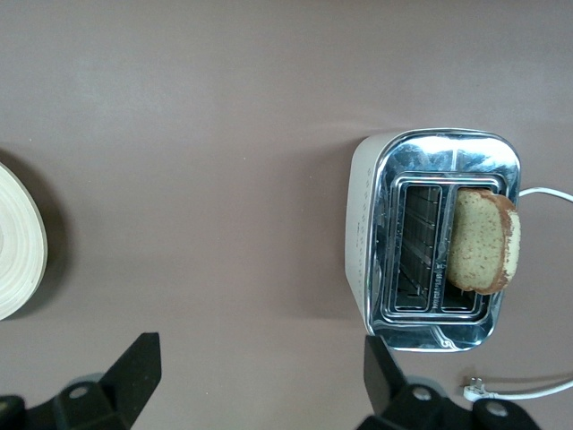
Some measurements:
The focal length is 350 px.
image from the wrist: is it up or down to get on the toaster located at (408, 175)
(A) up (B) down
A

Looking through the wrist camera, do I go up or down to face the bread head-on?
(A) down (B) up
B

Is the target, the bread, left or right of where the fingers are?
(A) left (B) right
B

Is the toaster positioned to the left or right of the gripper in this frame?
(A) right (B) left
A

